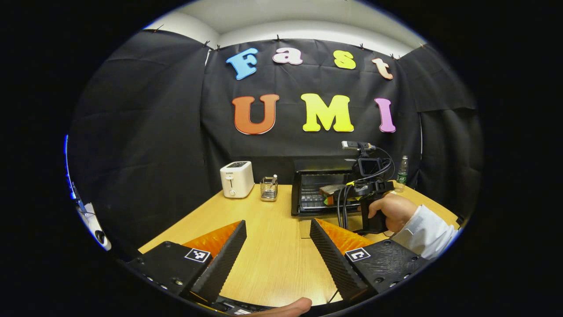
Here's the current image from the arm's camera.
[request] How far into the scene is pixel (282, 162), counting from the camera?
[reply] It's roughly 85 cm from the lens.
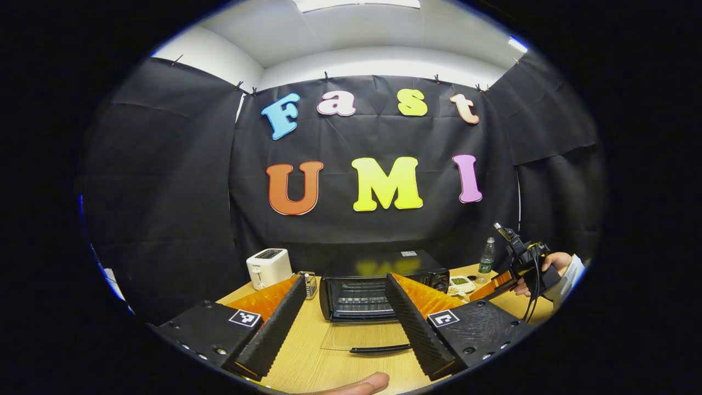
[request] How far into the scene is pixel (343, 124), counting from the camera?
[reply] It's roughly 83 cm from the lens.
